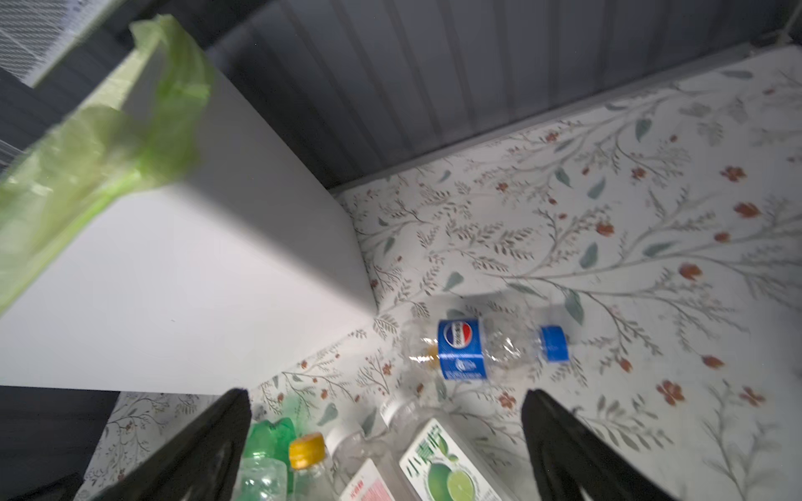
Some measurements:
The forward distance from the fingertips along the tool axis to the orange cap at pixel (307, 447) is 0.081 m.
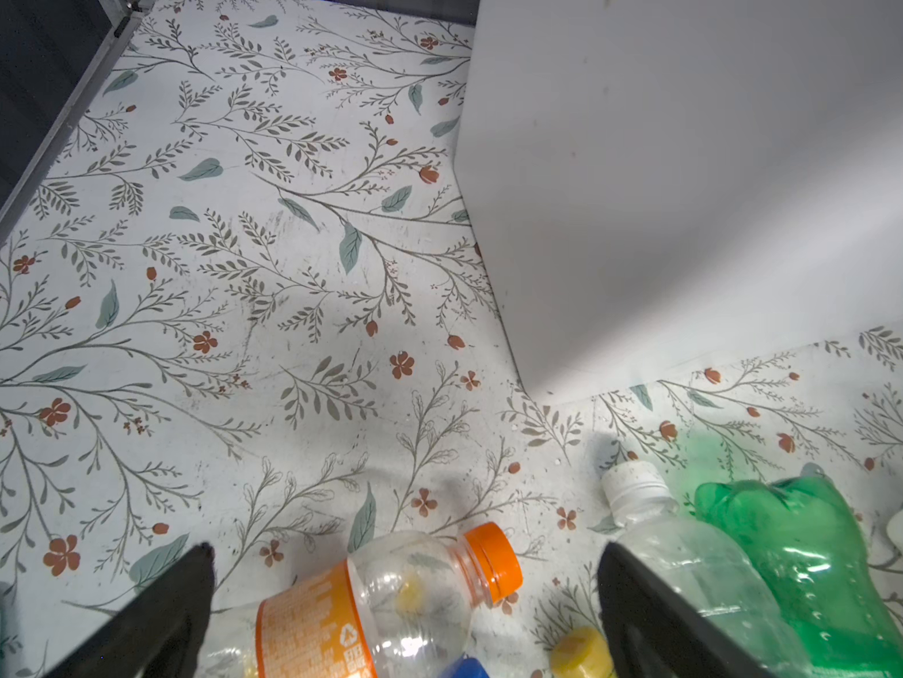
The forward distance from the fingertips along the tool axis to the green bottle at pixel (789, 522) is 0.067 m.
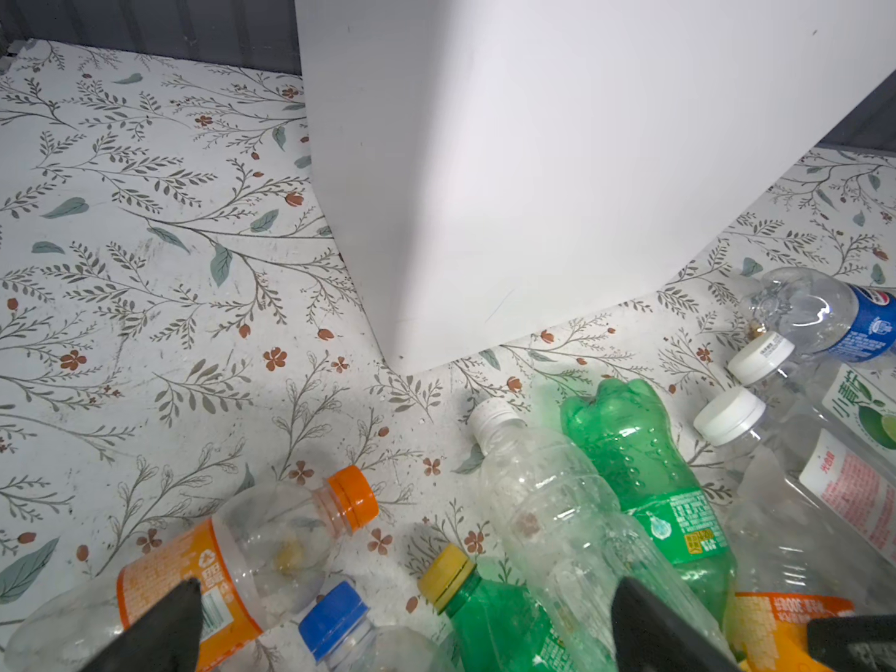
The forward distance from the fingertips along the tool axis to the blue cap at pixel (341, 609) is 0.064 m.
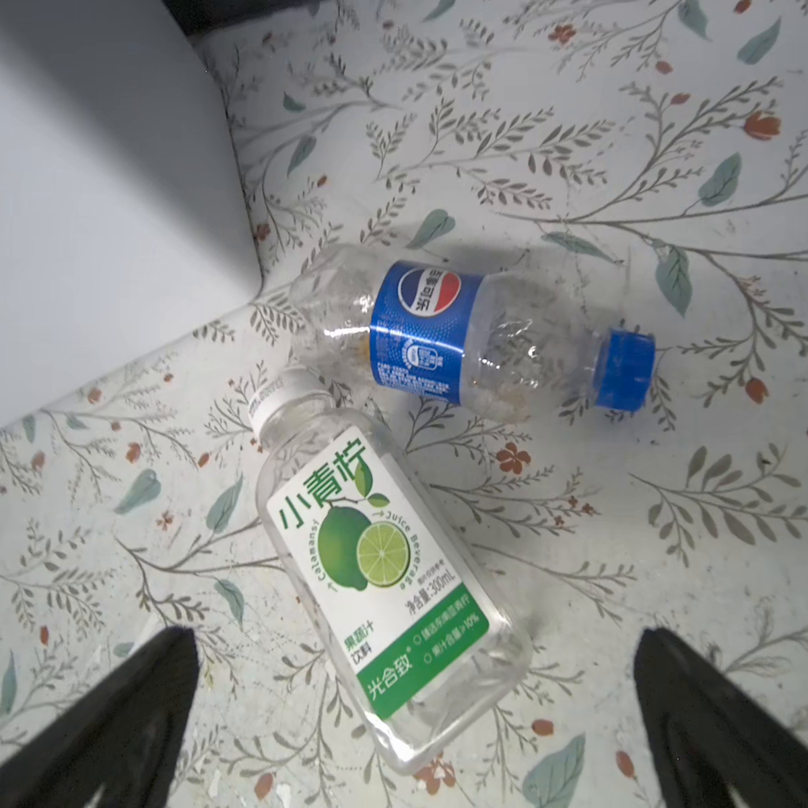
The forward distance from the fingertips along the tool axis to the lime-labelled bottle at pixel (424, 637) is 0.049 m.
